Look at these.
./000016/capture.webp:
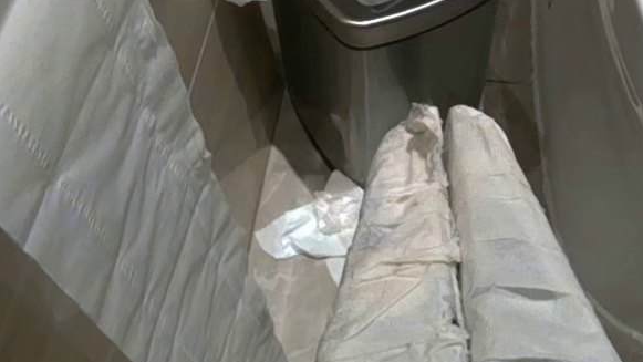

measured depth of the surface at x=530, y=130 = 91.8 cm
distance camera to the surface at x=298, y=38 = 70.3 cm
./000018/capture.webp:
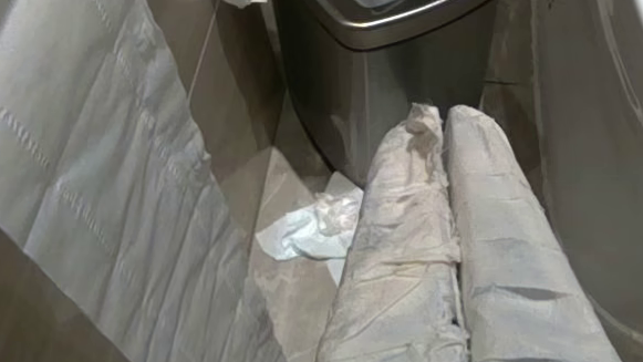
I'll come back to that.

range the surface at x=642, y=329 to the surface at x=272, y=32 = 53.0 cm
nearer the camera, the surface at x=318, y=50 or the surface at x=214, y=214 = the surface at x=214, y=214
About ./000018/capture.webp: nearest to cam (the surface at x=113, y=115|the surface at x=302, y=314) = the surface at x=113, y=115
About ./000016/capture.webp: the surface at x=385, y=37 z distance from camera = 61.7 cm
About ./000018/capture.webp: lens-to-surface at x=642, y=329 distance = 76.2 cm
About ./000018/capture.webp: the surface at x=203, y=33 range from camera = 63.7 cm
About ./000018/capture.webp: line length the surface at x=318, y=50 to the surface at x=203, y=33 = 10.9 cm
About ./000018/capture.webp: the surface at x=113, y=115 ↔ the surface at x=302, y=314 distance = 58.2 cm
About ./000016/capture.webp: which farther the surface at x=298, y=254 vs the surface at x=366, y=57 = the surface at x=298, y=254
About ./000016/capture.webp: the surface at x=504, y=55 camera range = 98.2 cm
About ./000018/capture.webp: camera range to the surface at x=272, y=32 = 84.4 cm
